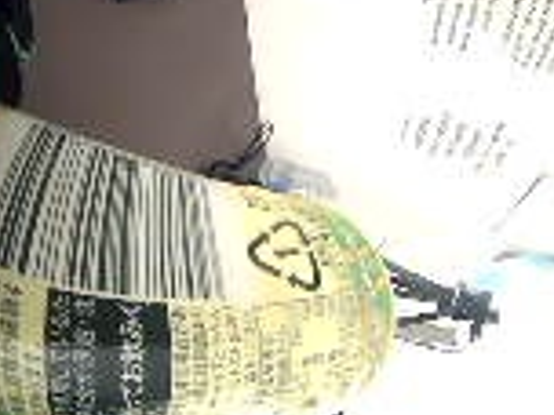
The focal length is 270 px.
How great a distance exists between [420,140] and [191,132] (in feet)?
1.301

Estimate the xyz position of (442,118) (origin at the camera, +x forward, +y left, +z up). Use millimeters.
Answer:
(389, -276, 137)

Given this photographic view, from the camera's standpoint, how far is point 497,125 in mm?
348

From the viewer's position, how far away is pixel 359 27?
0.320 metres

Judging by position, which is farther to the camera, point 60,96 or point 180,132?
point 180,132

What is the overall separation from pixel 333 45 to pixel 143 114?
0.956 feet

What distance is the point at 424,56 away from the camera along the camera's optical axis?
0.312m

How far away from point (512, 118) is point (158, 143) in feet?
1.729

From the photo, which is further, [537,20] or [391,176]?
[391,176]

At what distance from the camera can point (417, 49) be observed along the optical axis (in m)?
0.309

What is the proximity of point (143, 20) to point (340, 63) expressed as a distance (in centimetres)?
29.7

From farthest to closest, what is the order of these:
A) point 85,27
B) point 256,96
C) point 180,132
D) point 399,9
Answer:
point 256,96 → point 180,132 → point 399,9 → point 85,27

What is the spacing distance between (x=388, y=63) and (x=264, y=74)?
23.6 cm

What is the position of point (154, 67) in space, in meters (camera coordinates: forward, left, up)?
(0.273, 0.144, 0.151)

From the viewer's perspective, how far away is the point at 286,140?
617 millimetres

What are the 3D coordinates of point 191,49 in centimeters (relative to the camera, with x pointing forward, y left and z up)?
(31.3, 11.8, 19.9)

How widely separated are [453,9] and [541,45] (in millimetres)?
134

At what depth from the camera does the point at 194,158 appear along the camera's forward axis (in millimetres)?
421

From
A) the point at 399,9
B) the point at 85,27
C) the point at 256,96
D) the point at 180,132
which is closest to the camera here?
the point at 85,27

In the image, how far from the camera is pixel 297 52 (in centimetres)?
40.6

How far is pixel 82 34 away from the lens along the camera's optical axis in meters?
0.179

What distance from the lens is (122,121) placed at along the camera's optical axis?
26.6cm

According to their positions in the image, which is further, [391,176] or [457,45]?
[391,176]
